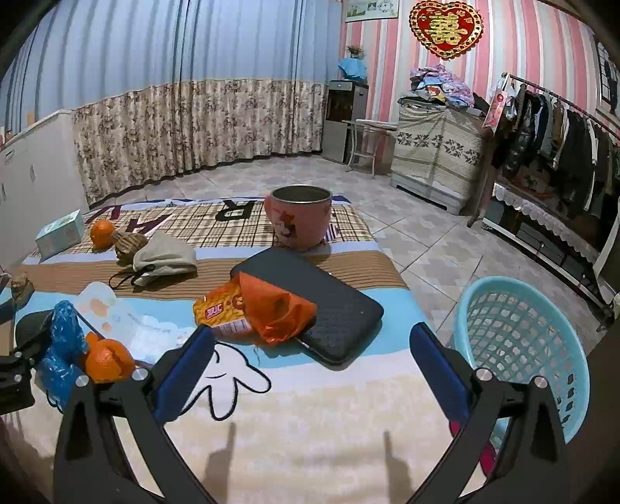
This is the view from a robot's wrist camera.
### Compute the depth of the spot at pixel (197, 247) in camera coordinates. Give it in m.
0.305

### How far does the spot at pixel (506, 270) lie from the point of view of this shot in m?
1.152

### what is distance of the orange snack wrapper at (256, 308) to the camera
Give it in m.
0.192

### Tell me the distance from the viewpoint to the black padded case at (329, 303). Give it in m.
0.221

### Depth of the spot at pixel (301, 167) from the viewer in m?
2.397

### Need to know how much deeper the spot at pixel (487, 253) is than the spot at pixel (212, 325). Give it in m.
1.111

